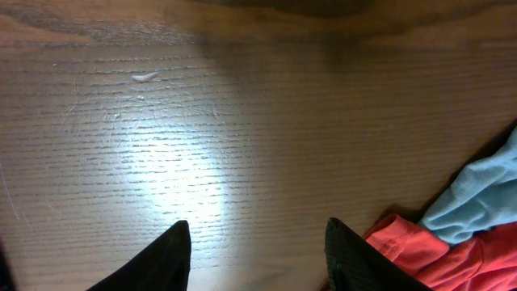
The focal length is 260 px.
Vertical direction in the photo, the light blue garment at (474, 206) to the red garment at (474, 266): down.
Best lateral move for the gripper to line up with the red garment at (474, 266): right.
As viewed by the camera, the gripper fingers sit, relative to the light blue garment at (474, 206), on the left.
